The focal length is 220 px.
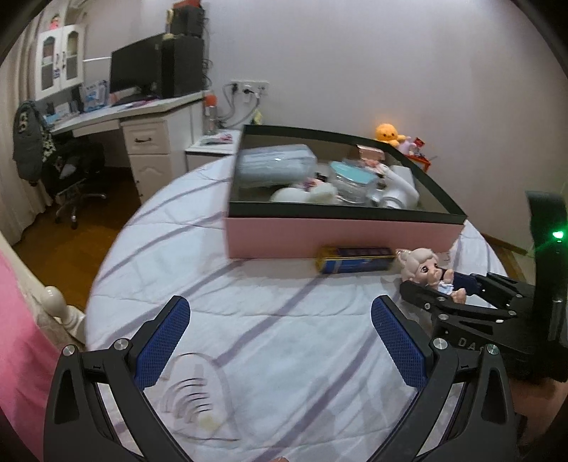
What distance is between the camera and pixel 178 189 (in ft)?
0.874

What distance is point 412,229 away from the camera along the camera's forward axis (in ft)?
0.641

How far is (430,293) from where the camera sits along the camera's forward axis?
0.445 ft

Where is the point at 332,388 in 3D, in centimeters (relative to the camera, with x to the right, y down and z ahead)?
(3.6, 10.2, 11.5)

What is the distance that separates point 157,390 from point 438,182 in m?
1.822

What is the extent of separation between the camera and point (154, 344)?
0.068 m

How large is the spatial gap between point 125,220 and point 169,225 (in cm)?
137.6

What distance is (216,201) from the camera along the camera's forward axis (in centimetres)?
25.5

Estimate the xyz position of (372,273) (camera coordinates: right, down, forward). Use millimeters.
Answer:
(91, 38, 197)

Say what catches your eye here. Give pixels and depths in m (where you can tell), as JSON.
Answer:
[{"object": "pink storage box", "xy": [337, 237], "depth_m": 0.191}, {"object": "monitor", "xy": [135, 71], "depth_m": 0.912}, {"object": "clear plastic hair comb", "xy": [198, 395]}]

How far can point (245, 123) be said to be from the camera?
4.200ft

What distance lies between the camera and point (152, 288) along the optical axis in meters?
0.155

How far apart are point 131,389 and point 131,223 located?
226 mm

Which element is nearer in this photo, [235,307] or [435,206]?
[235,307]

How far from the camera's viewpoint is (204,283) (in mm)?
168

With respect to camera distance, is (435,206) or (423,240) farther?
(435,206)

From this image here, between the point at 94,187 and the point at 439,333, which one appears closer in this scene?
the point at 439,333

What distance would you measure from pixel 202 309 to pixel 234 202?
8.5 cm
